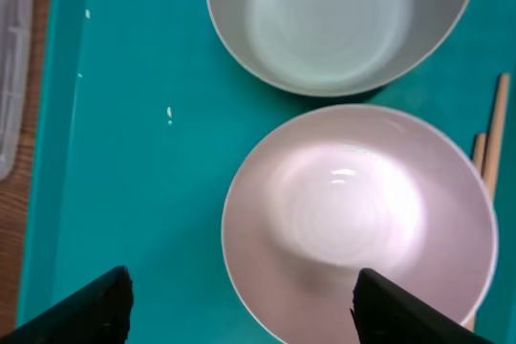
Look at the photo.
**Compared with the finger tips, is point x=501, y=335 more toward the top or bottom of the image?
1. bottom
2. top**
1.

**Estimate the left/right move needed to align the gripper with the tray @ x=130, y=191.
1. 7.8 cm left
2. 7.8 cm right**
1.

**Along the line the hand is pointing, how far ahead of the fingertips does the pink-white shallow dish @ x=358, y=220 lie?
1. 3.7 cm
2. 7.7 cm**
2.

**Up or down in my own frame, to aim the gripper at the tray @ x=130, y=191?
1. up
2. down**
2.

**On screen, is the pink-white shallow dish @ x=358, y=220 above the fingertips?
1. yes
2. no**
1.

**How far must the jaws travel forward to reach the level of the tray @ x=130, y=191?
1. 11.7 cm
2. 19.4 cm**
1.

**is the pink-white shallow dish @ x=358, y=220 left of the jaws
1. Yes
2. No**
2.

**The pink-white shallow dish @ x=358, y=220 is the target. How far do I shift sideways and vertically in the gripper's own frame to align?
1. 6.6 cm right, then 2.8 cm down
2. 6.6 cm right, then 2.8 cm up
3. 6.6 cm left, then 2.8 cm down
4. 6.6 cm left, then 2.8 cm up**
1.

